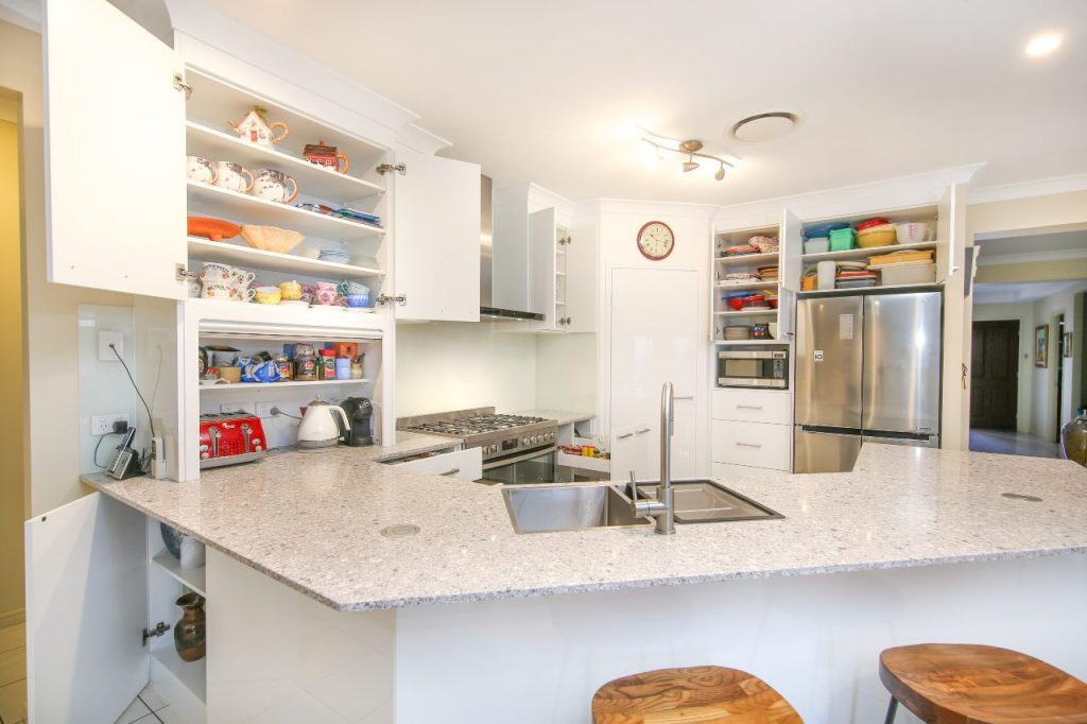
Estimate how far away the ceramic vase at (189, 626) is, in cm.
167.1
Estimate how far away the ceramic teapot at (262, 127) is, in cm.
174.1
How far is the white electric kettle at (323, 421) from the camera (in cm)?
204.7
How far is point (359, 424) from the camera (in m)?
2.156
